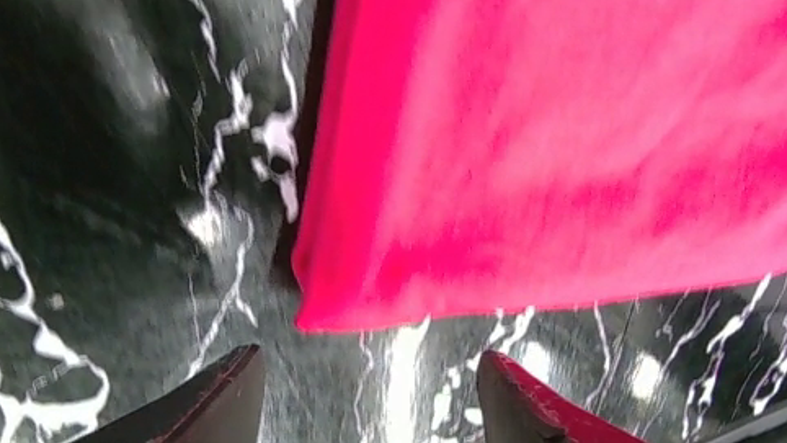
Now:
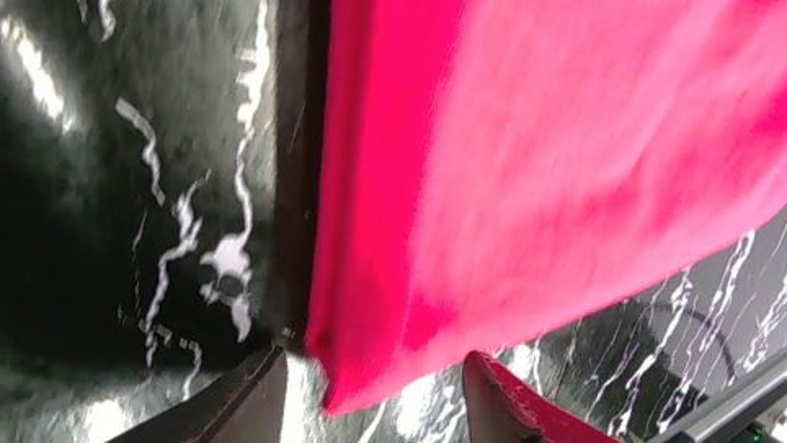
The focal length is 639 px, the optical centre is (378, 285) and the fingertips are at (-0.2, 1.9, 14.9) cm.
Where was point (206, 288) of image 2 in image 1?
[258, 163]
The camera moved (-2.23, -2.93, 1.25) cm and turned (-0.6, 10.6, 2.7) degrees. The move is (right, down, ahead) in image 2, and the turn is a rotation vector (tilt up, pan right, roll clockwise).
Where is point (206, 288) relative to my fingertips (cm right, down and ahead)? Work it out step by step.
Match in image 1: (258, 163)
Lens distortion: small
With the camera's turn undone = (258, 163) rotated by (0.6, -10.6, -2.7) degrees = (123, 158)
Parallax in y = 158 - 288 = -130 px
Pixels from centre = 158 - 285 = -127 px
Depth = (focal length · move down - pixels from centre · move ahead) / parallax = (639 · (-2.93) - (-127) · 1.25) / (-130) = (-1872.27 - (-158.75)) / (-130) = -1713.52 / (-130) = 13.2 cm
Right of the camera = (x - centre x) · depth / focal length = (206 - 378) · 13.2 / 639 = -3.6 cm
Down from the camera = (y - centre y) · depth / focal length = (288 - 285) · 13.2 / 639 = 0.1 cm
Offset = (right, down, depth) - fingertips = (-3.6, 0.1, 13.2) - (-0.2, 1.9, 14.9) = (-3.4, -1.8, -1.7) cm
Between the fingers? no
